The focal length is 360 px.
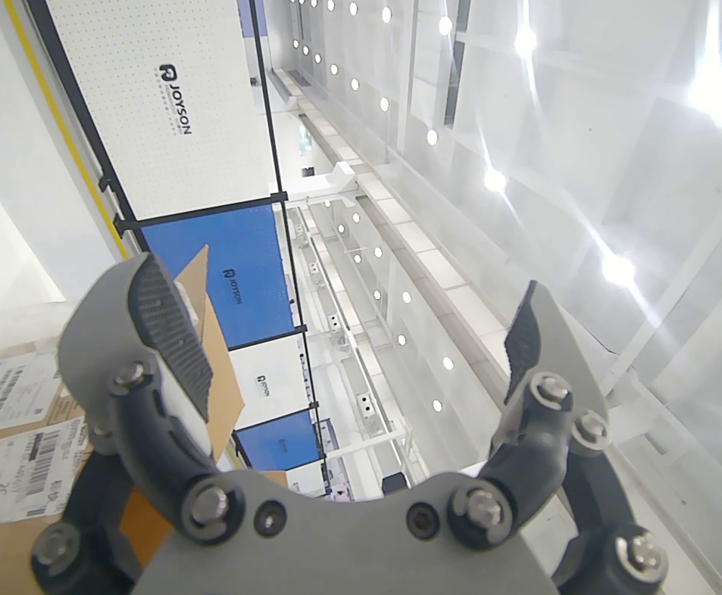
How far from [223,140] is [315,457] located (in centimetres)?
458.2

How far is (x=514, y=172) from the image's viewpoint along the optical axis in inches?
210.88

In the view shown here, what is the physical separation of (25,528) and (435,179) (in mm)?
7647

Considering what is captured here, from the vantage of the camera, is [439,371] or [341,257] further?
[341,257]

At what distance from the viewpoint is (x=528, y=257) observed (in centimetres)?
572.5

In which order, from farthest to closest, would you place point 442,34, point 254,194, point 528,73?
point 442,34, point 528,73, point 254,194

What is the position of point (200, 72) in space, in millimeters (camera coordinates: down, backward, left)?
(-1307, -1923, 933)

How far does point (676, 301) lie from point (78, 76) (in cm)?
535.2

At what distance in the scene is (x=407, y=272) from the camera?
7.769 meters

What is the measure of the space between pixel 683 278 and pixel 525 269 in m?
2.319

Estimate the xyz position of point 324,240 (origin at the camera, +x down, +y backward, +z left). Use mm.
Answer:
(-1448, -9047, 899)

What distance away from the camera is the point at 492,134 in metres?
5.578

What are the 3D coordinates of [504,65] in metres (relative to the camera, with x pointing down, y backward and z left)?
(-3.359, -4.973, -2.081)

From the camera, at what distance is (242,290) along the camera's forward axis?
312.5 centimetres

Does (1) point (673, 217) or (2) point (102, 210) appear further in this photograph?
(1) point (673, 217)

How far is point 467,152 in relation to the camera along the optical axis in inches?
246.98

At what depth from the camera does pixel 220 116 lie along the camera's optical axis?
6.957ft

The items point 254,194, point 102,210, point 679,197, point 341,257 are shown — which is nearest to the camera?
point 102,210

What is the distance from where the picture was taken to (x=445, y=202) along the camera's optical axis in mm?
7025

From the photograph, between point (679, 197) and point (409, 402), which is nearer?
point (679, 197)

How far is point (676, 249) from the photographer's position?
3773mm

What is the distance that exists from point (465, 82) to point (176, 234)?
5.393 meters

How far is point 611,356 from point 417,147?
5.223 metres
